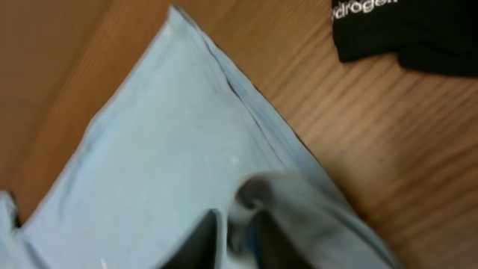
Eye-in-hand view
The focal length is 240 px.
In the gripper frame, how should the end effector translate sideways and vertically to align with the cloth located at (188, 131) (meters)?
0.051 meters to the left, 0.031 meters down
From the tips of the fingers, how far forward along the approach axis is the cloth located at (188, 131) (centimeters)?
roughly 15.6 centimeters
